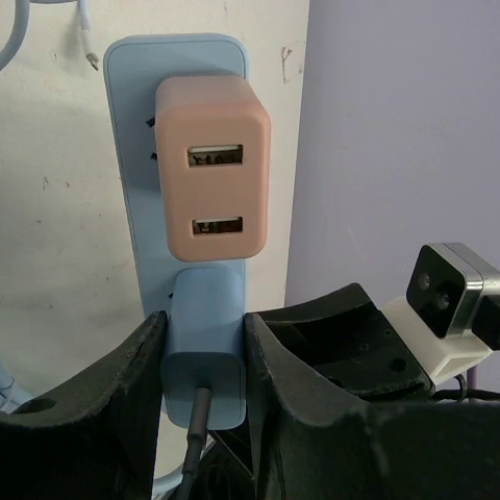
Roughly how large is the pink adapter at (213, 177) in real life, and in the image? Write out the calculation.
Real span ≈ 5.0 cm
Endpoints: (211, 76), (216, 259)
Span in the image = √((216 − 211)² + (259 − 76)²) = 183 px
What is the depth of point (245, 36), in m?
0.404
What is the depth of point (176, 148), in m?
0.096
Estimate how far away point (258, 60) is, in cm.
44.1
